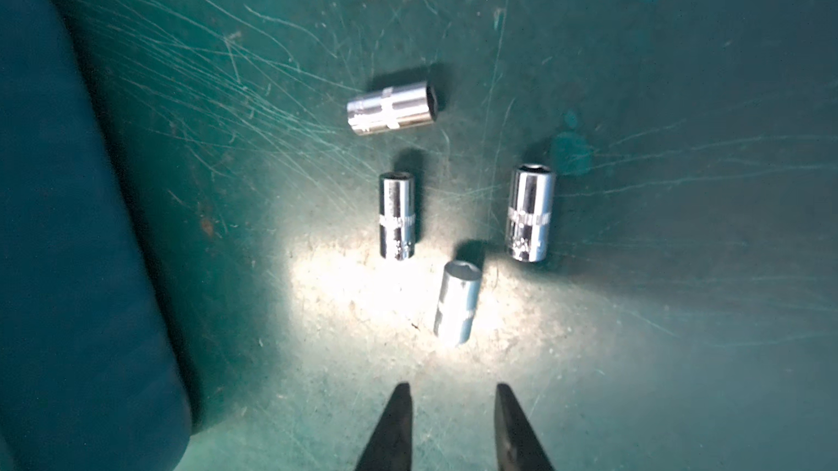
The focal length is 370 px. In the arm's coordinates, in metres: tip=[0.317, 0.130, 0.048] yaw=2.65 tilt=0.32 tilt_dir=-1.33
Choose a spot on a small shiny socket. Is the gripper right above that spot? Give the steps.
Small shiny socket: pixel (461, 283)
Going straight down, the gripper lands at: (464, 347)
Gap right in the picture ≈ -0.001 m
Gap up in the picture ≈ 0.022 m
Picture right, in the arm's axes = (cos(yaw), sin(yaw)) = (cos(2.65), sin(2.65)) = (-0.882, 0.472)
Picture up, in the arm's axes = (-sin(yaw), cos(yaw)) = (-0.472, -0.882)
Move = gap right × picture right + gap up × picture up = -0.001 × (-0.882, 0.472) + 0.022 × (-0.472, -0.882) = (-0.010, -0.020) m
Goal = tip + move = (0.317, 0.130) + (-0.010, -0.020) = (0.307, 0.110) m
Distance to move = √((-0.010)² + (-0.020)²) = 0.022 m
Lined up (within 0.02 m)? 0.022 ≥ 0.02, so no
